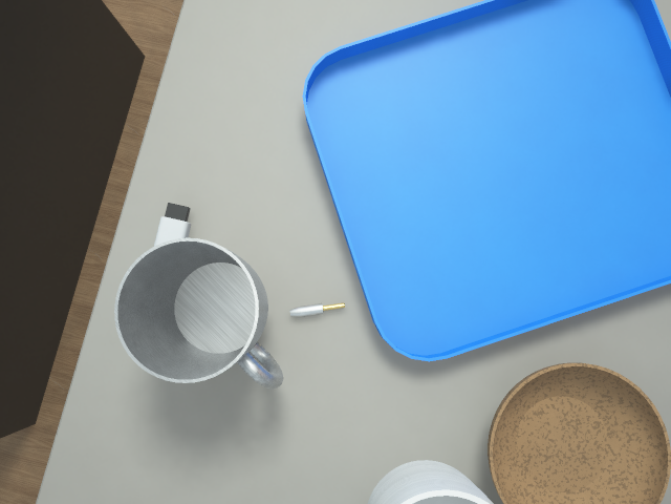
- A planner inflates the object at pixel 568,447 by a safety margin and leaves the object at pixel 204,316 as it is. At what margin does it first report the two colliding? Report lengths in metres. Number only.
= 0.16
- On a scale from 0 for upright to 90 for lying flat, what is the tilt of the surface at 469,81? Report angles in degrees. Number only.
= 90
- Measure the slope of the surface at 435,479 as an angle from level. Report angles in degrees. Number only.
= 88
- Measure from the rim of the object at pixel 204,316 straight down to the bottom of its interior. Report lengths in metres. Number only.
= 0.10
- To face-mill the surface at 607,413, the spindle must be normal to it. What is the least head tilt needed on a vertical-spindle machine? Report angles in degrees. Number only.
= 28
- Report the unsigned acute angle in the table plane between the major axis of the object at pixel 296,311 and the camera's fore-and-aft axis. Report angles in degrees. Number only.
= 81
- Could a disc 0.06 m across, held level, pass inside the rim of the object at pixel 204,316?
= Yes
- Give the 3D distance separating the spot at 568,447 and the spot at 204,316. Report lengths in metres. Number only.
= 0.30
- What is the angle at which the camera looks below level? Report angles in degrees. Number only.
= 85
